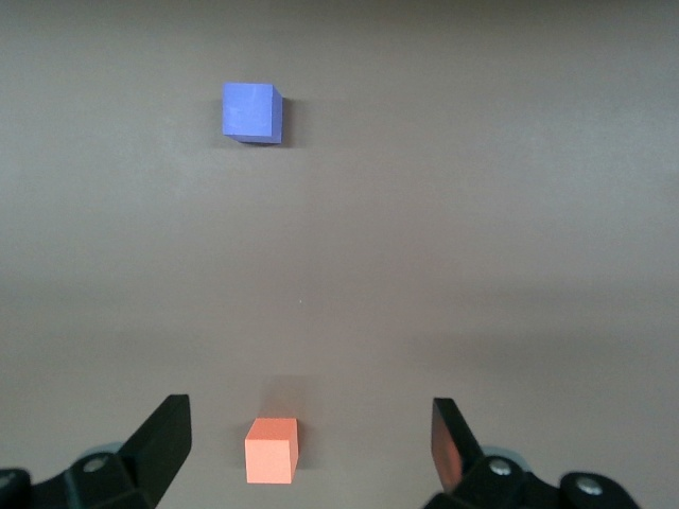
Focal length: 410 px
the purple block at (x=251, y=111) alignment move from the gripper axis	9.3cm left, then 19.2cm up
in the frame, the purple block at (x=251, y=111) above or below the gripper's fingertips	above
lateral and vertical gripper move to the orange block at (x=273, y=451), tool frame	7.8cm left, then 24.3cm down
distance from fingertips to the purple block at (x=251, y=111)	40.7cm
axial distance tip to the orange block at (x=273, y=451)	35.5cm
